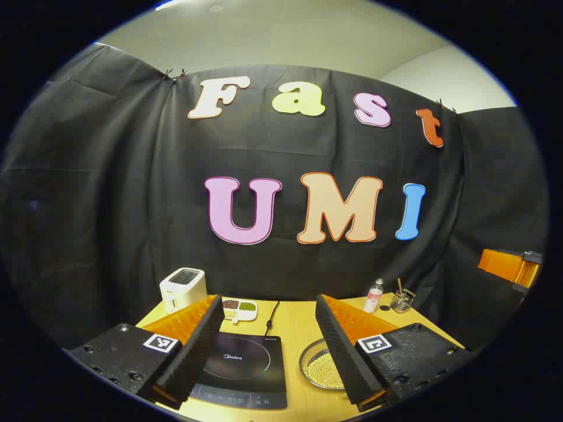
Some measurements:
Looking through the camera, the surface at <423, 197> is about 69.3 cm away.
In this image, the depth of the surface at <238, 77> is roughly 66.1 cm.
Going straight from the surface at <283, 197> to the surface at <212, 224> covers 28.3 cm.
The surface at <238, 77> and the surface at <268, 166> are 56.8 cm apart.
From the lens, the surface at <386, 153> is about 68.6 cm away.
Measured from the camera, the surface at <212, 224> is 65.3 cm away.
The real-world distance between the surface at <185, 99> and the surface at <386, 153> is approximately 94.8 cm.
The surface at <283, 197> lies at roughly 66.3 cm from the camera.
